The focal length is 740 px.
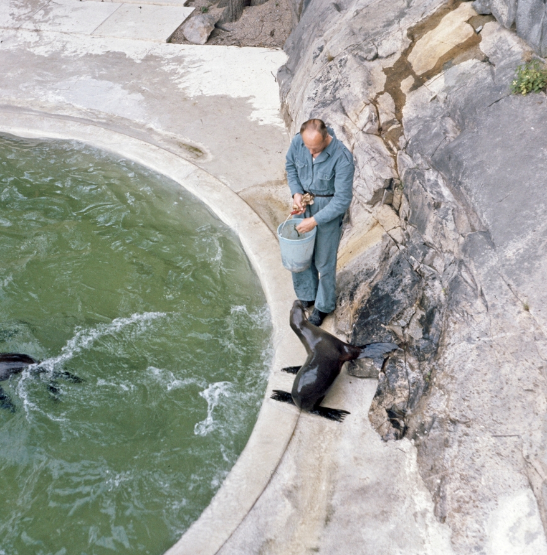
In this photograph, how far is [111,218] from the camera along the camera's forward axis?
25.1 ft

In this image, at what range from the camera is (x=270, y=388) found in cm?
571

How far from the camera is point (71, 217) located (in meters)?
7.64

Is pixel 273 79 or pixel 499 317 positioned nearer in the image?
pixel 499 317

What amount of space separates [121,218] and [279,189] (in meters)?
1.67

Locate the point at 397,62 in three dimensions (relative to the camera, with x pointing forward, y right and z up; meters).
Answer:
(7.45, 1.24, 2.16)

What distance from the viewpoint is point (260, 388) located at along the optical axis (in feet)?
19.1

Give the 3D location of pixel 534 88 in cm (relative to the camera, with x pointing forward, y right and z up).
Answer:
(600, 209, 152)

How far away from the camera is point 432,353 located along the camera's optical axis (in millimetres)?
5559

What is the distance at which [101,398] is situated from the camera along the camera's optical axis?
5.78 meters

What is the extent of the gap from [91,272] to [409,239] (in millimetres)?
2951

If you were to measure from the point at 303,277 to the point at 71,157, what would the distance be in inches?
147

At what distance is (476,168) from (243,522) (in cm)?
323

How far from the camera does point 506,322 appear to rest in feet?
16.9

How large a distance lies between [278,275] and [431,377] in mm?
1852

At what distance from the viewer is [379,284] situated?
6.22 metres

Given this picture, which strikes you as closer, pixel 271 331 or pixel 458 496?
pixel 458 496

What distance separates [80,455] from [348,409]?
200cm

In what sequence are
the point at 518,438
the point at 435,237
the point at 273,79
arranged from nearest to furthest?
the point at 518,438 → the point at 435,237 → the point at 273,79

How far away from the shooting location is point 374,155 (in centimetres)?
676

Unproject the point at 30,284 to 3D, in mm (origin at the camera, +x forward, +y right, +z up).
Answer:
(6796, -2253, -61)

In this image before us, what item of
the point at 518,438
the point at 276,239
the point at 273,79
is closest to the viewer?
the point at 518,438

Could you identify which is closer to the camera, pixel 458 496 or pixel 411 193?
pixel 458 496
